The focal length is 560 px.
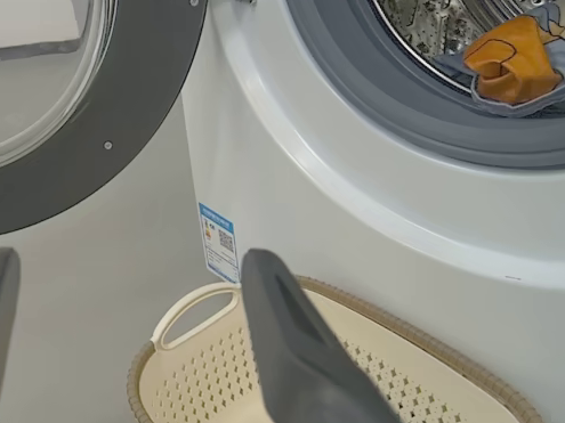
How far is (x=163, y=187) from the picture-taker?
36.57 inches

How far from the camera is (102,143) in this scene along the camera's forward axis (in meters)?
0.47

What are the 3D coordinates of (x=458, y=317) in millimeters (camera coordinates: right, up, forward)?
(120, -74, 451)

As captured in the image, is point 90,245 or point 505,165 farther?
point 90,245

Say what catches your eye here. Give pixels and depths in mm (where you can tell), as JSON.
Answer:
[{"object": "clothes", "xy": [535, 64], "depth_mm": 410}, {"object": "cream basket", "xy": [410, 415]}, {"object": "white washing machine", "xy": [467, 301], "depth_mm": 439}]

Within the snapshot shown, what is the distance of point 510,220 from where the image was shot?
15.95 inches

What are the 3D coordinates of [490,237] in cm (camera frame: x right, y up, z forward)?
(13.1, -1.6, 42.0)

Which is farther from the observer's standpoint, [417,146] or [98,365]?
[98,365]

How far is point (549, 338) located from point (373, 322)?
0.13 m

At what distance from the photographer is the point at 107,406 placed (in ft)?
1.84

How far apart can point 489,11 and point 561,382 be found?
370 millimetres

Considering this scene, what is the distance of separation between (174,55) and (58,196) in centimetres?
16.3

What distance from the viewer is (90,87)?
43.0 cm

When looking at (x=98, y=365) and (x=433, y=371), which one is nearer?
(x=433, y=371)

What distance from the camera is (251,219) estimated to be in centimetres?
58.5

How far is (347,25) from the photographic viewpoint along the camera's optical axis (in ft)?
1.45

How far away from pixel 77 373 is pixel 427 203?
0.40 m

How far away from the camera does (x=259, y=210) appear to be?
0.57 metres
